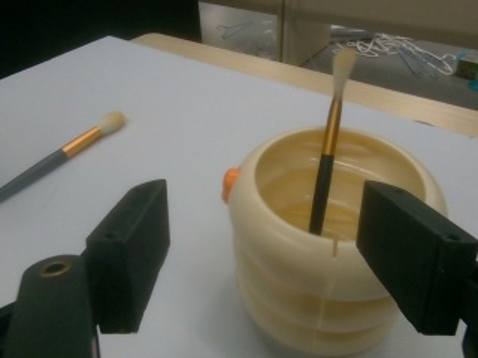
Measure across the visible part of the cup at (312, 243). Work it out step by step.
Physical span: about 12.6 cm
Endpoints: (270, 335), (363, 133)
Span in the image = sqrt((363 - 270)^2 + (335 - 133)^2) = 222 px
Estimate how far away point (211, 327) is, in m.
0.20
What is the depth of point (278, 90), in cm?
42.2
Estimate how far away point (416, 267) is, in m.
0.07
